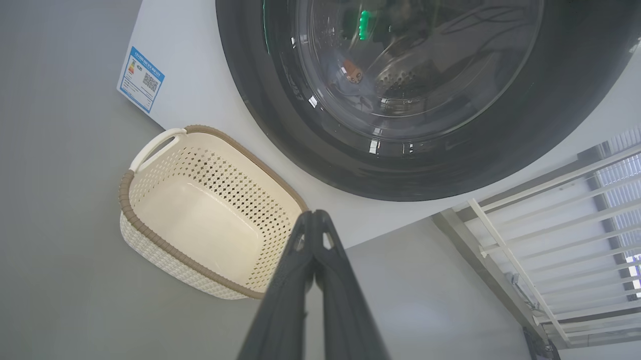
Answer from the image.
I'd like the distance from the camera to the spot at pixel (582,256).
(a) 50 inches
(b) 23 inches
a
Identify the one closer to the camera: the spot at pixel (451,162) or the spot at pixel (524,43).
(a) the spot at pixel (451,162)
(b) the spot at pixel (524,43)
b
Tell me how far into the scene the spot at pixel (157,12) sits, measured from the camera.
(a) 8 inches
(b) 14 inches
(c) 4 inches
b
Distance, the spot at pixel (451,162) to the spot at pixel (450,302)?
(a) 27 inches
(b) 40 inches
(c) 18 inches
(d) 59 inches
b
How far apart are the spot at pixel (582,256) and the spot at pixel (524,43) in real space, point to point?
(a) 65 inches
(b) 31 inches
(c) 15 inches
a
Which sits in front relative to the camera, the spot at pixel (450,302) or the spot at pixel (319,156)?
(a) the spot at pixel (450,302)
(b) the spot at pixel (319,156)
b
